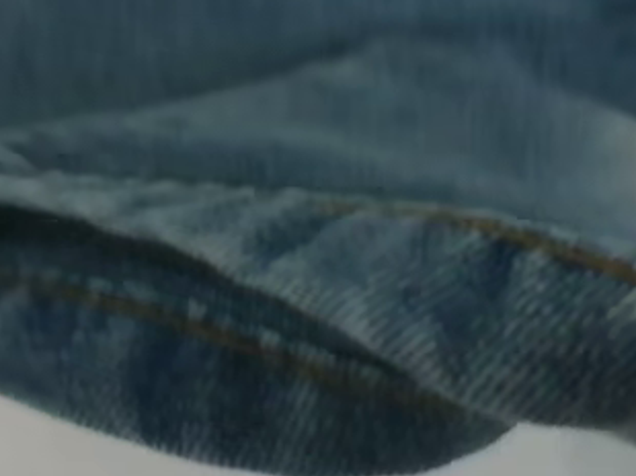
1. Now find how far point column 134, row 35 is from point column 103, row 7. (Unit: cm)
1.0 cm.
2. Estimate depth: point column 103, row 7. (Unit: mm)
299 mm.
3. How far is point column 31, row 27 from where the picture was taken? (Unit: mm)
297 mm.
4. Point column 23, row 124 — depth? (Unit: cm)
29.2 cm.
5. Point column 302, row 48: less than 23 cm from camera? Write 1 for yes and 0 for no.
0
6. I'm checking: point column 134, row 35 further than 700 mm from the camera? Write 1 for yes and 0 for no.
0
